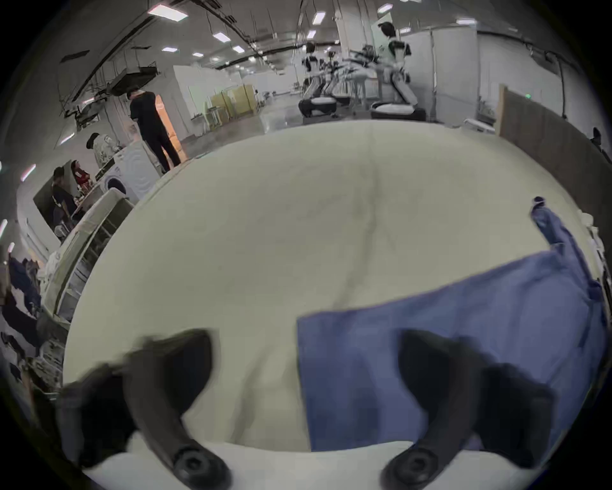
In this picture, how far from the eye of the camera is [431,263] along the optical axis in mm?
163

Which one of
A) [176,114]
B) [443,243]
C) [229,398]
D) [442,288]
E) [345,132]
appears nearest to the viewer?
[229,398]

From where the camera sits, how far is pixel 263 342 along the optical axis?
0.144 m

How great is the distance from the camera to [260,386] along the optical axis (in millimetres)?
117

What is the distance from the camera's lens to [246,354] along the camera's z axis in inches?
5.41

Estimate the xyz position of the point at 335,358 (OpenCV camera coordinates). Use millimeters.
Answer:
(23, 89, 124)

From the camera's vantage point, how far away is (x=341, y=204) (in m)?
0.252

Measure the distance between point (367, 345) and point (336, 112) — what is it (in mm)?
3864

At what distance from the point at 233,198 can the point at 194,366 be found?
31.4 cm

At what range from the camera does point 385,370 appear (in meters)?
0.103

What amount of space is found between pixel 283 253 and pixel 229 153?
0.577 meters

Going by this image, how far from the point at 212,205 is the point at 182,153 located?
532.4 cm

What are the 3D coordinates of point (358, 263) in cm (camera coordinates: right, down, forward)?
(5.4, 1.9, 18.2)

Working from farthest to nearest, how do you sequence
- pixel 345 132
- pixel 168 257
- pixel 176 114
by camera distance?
pixel 176 114 > pixel 345 132 > pixel 168 257

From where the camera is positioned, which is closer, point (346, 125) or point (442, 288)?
point (442, 288)

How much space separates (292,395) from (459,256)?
22.0 centimetres

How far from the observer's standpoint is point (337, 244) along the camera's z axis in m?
0.205

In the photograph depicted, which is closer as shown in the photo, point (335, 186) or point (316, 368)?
point (316, 368)

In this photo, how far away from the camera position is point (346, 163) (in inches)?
13.49

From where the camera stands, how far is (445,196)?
0.762 ft

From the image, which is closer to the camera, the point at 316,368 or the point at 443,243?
the point at 316,368

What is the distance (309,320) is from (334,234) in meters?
0.107

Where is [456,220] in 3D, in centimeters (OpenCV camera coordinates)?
(21.0, -3.6, 19.6)
